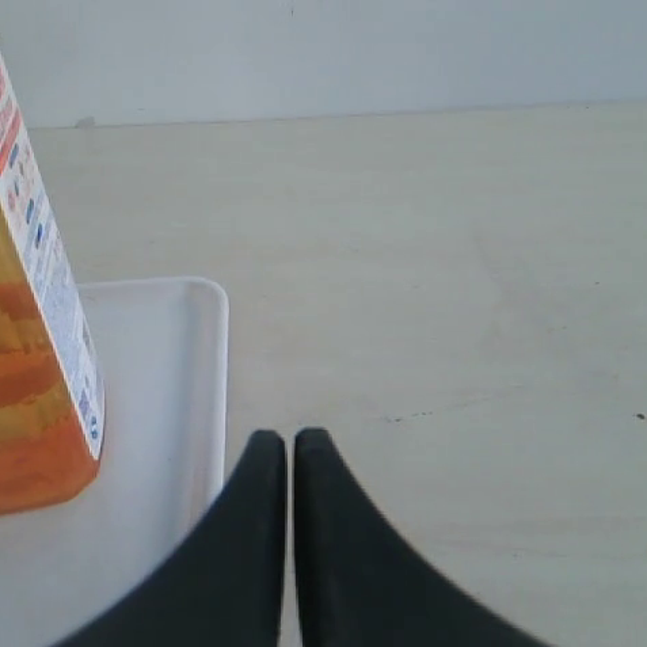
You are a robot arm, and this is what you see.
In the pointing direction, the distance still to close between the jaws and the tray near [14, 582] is 12.5 cm.
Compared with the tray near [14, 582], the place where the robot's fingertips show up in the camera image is higher.
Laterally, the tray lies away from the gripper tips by 11.6 cm left.
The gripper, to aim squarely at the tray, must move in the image down.
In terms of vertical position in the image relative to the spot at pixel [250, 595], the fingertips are further up.
